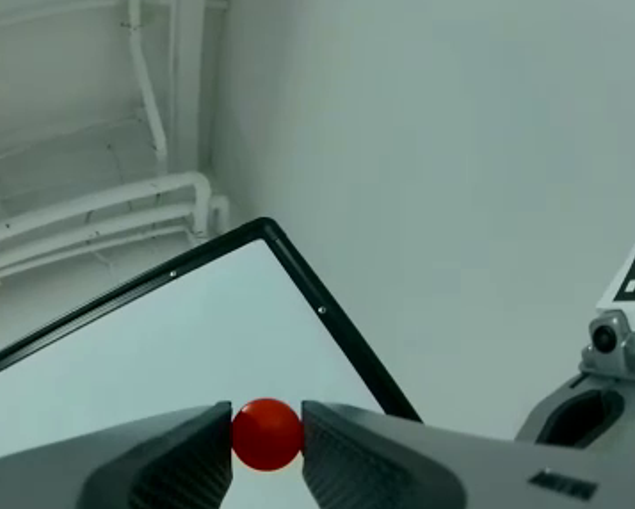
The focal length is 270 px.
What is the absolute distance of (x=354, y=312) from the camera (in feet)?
4.446

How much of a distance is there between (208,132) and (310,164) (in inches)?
48.99

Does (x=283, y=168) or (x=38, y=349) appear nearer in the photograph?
(x=38, y=349)

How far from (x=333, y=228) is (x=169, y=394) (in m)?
1.206

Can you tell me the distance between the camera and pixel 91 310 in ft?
0.562

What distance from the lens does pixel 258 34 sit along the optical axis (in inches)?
50.12

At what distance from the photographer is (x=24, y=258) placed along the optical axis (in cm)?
88.2

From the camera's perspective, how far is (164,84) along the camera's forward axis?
60.40 inches

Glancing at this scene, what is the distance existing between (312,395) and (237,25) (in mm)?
2019

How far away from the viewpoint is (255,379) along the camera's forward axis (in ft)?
0.576

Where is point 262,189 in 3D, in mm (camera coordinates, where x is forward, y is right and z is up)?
(1695, -348, 426)

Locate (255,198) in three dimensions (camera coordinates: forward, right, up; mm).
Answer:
(1789, -418, 390)

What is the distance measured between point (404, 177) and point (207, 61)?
1.664m

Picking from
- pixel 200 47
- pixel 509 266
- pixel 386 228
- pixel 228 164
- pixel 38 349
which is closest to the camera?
pixel 38 349

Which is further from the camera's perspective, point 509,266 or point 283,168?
point 283,168

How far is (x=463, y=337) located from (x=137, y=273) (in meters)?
1.627

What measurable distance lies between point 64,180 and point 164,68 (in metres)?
1.121

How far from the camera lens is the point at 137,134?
5.451 ft

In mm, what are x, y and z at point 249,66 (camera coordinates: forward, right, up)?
(1417, -362, 1146)

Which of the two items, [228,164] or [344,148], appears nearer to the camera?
[344,148]

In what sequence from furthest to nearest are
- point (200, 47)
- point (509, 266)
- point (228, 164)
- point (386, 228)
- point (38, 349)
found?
1. point (228, 164)
2. point (200, 47)
3. point (386, 228)
4. point (509, 266)
5. point (38, 349)

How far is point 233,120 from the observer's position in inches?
67.71

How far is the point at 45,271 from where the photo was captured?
109.0 cm
